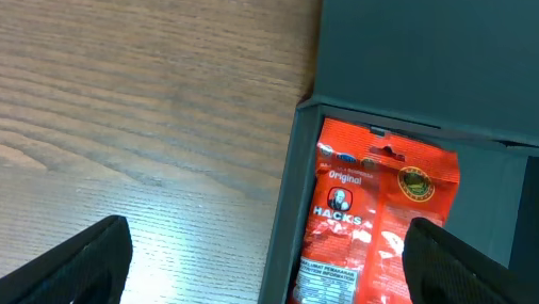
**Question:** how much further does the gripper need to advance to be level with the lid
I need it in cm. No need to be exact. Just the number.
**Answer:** 16

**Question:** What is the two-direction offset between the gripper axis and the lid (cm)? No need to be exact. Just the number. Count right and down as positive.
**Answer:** (13, -1)

